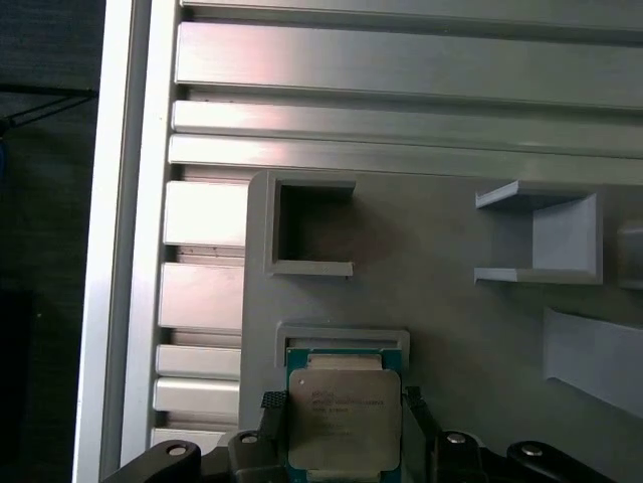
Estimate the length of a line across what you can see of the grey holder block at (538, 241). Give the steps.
Physical size ≈ 3.7 cm
Opposite edges: (538, 282), (540, 183)
Apparent size = sqrt((540 - 538)^2 + (282 - 183)^2) = 99 px
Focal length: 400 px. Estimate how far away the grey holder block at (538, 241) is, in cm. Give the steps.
Depth = focal length * physical size / apparent size = 400 * 3.7 / 99 = 14.9 cm
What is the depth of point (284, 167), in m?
0.20
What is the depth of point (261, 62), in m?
0.20
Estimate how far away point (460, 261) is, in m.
0.19
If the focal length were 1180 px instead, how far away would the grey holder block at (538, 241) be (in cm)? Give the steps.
Depth = focal length * physical size / apparent size = 1180 * 3.7 / 99 = 44.1 cm
